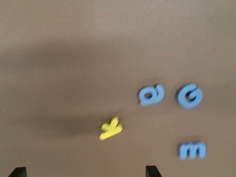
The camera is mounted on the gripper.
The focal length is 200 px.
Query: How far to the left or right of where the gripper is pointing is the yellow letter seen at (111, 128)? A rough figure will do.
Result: Probably 29 mm to the right.
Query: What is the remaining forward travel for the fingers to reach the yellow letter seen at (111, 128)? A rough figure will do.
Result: 121 mm more.
